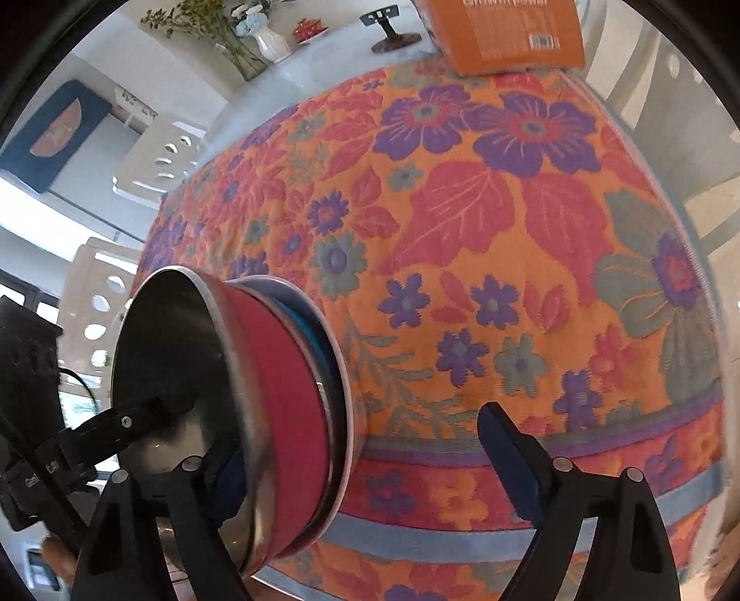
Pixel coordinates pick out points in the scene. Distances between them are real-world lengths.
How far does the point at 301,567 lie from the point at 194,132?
3.450 ft

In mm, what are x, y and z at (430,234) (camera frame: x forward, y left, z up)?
(164, -36, 57)

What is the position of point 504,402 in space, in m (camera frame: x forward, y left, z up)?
(0.123, -0.063, -0.036)

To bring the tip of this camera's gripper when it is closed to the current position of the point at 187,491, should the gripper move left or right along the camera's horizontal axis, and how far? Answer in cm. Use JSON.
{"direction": "left", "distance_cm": 4.8}

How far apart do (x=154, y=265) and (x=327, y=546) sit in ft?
1.560

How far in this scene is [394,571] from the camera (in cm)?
11.9

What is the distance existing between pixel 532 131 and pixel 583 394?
0.185m

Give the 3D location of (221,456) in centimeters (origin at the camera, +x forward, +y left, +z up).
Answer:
(6.9, 4.4, -3.7)

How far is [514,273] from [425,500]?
0.127 meters

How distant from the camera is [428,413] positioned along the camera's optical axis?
0.449 ft

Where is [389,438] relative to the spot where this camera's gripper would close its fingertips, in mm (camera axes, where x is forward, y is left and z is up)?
(12, -8, -22)

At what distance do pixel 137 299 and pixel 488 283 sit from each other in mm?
174

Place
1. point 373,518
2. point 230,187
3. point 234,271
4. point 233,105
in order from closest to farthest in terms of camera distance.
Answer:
point 373,518, point 234,271, point 230,187, point 233,105

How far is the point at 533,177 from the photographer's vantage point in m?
0.143

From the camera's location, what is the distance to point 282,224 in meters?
0.229

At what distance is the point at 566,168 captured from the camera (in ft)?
0.438

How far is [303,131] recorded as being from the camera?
272 millimetres

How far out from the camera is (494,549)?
10.1 cm

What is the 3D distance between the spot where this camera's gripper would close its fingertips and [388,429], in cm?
2.3

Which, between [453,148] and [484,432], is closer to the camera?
[484,432]

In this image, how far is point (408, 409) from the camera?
14.2 centimetres

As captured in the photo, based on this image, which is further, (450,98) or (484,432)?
(450,98)

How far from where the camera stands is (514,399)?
4.77 inches

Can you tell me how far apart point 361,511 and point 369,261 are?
0.150 meters

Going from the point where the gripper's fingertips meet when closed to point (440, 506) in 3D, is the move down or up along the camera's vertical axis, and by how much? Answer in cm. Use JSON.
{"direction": "down", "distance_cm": 5.3}

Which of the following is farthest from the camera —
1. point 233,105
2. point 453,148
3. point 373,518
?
point 233,105
